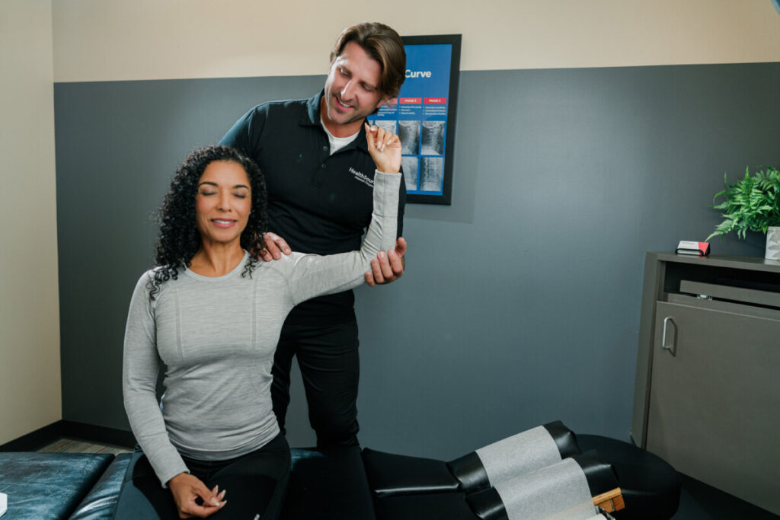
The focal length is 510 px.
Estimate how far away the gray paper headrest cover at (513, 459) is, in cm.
130.3
